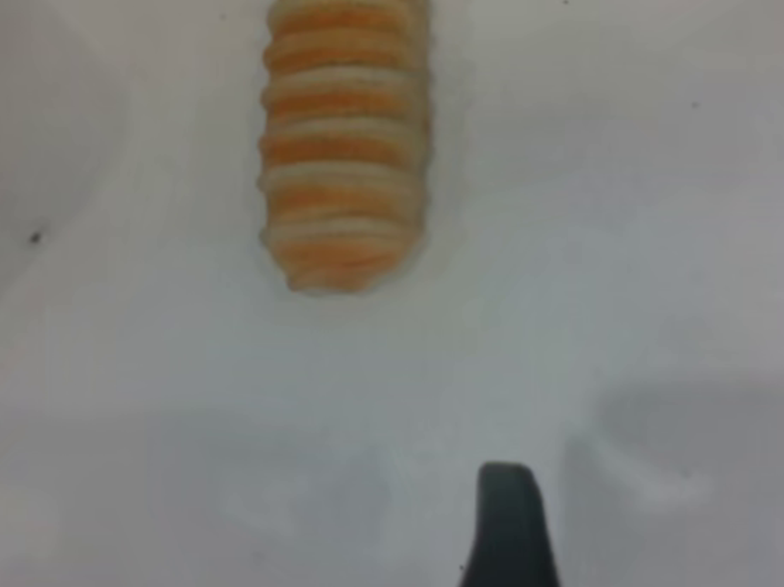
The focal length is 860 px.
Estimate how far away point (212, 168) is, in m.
0.359
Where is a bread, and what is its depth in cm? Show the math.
Position in the image: (345, 126)
Edge pixels: (264, 128), (431, 128)
Apparent span = 431 - 264 = 167 px
Actual span ~ 6.3 cm
Depth = focal length * actual span / apparent span = 860 * 6.3 / 167 = 32.4 cm
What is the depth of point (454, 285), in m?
0.332
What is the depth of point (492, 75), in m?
0.343
